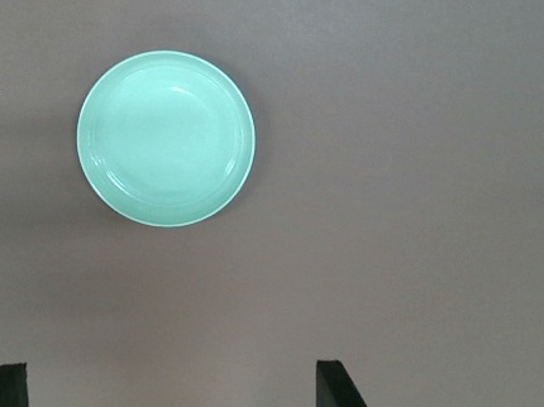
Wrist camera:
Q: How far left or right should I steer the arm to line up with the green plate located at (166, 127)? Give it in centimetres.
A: 2.8cm to the left
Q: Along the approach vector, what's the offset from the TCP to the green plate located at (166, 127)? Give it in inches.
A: 16.2in
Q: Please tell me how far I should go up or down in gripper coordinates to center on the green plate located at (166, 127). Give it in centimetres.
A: 8.8cm up
